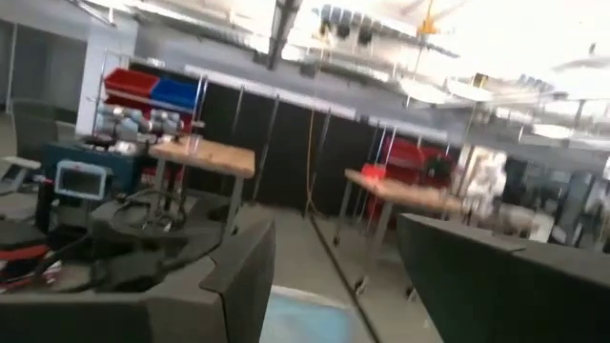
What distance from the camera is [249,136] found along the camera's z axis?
14.428 ft

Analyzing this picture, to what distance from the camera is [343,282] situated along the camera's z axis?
3.105m

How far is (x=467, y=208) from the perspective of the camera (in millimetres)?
3118

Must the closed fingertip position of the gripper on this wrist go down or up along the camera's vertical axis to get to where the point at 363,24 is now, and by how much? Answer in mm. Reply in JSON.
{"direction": "up", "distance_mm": 1863}

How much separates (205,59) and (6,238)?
3.673m

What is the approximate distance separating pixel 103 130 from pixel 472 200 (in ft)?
10.902

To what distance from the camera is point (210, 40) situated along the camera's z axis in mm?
4784

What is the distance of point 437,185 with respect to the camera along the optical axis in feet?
14.304

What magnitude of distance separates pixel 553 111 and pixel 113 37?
659.0 cm

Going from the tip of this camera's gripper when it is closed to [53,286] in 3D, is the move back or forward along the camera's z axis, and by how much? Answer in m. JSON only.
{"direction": "forward", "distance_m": 1.919}

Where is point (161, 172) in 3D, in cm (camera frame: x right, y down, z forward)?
(-106.1, -0.1, 224.8)

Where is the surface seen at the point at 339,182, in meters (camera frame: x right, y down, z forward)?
(0.509, 0.143, 4.727)

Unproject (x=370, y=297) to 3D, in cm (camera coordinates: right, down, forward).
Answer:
(60.6, 118.3, 291.7)

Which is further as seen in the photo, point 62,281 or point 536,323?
point 62,281

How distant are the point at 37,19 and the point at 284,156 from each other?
3.958 metres

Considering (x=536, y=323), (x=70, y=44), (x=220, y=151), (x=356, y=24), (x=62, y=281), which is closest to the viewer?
(x=536, y=323)

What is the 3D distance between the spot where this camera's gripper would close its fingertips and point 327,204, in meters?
4.676

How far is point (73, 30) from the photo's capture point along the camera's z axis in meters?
4.406

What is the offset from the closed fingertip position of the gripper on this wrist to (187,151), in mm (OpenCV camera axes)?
(-940, -183, 2292)

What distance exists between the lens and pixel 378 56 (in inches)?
187.67

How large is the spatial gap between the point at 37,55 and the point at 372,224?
5.335 metres

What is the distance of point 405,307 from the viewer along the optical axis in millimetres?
2907

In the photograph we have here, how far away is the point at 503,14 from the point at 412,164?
6.715 ft

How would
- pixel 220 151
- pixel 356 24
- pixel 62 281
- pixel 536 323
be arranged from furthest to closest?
pixel 356 24 > pixel 220 151 > pixel 62 281 > pixel 536 323

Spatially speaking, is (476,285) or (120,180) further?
(120,180)

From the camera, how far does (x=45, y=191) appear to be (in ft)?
7.135
